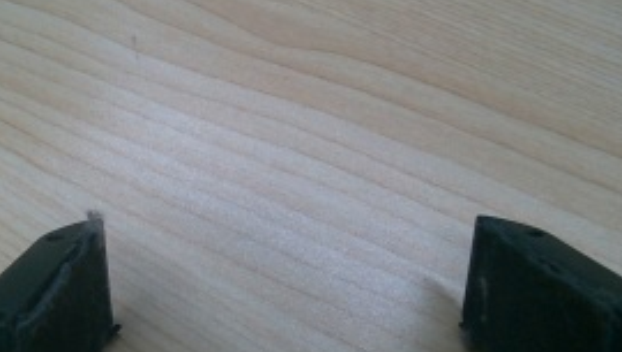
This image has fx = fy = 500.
Relative to the camera, the surface at 293,21 sits at a depth of nineteen centimetres.
From the lens, the tabletop near 277,86 is about eighteen centimetres away.
The estimated depth of the surface at 146,277 from the camera is fourteen centimetres.
The surface at 192,196 has a depth from the camera of sixteen centimetres.
